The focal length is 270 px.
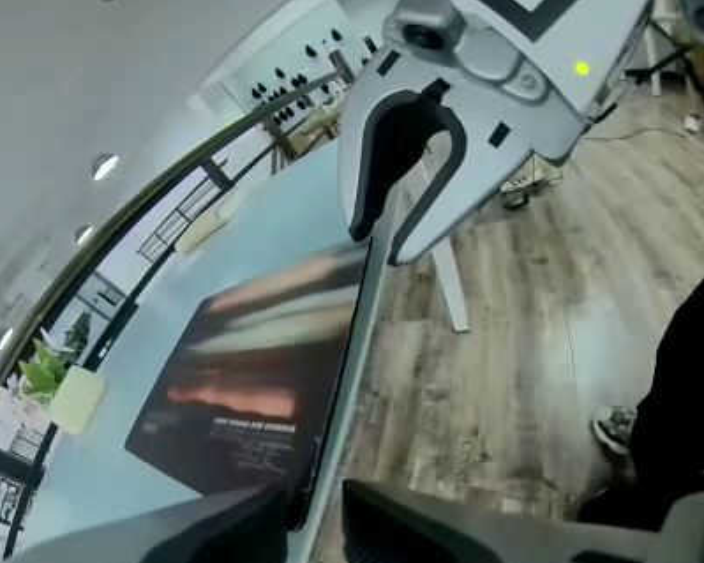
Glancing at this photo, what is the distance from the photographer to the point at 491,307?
1.010 meters

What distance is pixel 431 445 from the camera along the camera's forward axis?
73.0 cm

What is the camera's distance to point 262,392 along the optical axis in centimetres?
13.5

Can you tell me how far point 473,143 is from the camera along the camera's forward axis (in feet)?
0.396

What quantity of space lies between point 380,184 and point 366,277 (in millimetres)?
59

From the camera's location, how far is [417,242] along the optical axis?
151mm

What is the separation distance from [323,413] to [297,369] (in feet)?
0.115

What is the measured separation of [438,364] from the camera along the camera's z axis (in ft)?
3.093

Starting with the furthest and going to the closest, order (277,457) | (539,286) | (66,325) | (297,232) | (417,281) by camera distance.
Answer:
(66,325) > (417,281) > (539,286) > (297,232) > (277,457)

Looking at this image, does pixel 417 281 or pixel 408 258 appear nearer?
pixel 408 258

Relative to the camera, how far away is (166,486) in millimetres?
111

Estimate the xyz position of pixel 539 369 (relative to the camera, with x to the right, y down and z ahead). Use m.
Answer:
(0.613, 0.248, 0.754)

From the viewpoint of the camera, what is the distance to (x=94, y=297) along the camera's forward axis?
14.187ft

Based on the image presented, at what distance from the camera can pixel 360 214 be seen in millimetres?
164

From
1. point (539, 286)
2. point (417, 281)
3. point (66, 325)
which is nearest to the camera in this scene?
point (539, 286)

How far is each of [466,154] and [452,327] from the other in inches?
39.33

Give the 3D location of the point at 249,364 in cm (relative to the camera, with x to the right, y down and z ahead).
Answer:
(-6.7, 5.3, 15.9)

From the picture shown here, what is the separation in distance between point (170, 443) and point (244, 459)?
0.088 metres

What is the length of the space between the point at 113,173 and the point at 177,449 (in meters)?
6.294

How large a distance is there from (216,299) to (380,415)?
0.812 m

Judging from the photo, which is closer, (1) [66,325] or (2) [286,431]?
(2) [286,431]

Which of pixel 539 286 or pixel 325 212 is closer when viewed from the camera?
pixel 325 212

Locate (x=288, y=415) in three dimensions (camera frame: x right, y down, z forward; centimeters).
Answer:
(-3.0, 6.5, 11.5)
